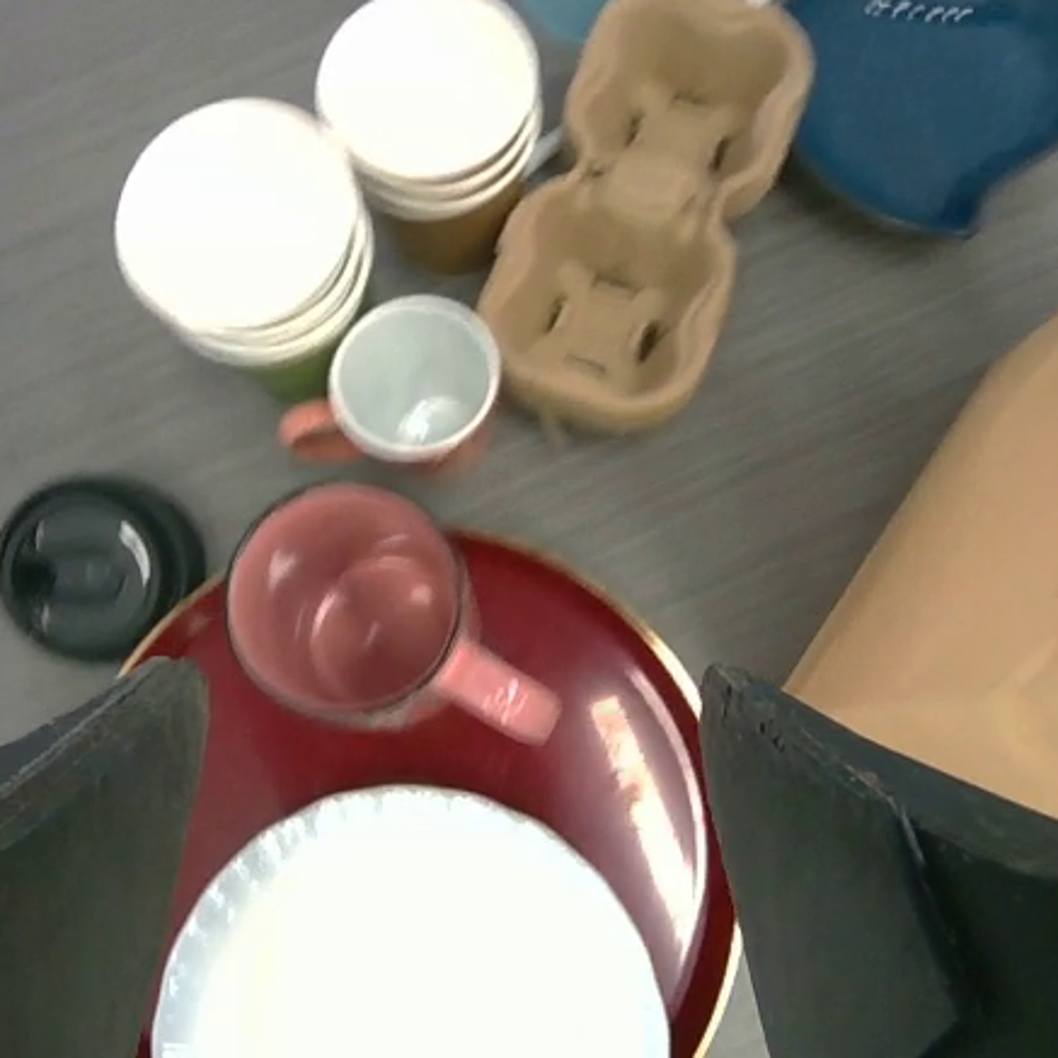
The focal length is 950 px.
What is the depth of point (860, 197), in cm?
45.1
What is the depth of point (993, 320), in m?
0.464
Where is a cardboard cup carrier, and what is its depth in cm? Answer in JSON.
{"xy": [611, 279], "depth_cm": 45.7}
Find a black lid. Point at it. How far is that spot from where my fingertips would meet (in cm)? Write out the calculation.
Where the fingertips would meet: at (450, 681), depth ≈ 14.9 cm
Black lid: at (95, 553), depth ≈ 42.7 cm
Ahead = object depth - fingertip depth = 42.7 - 14.9 = 27.8 cm
Right of the fingertips ≈ -16.6 cm
Down from the fingertips ≈ -2.3 cm
Straight-line distance = √(ahead² + right² + down²) = √(27.8² + (-16.6)² + (-2.3)²) = 32.5 cm
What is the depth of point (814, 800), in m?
0.102
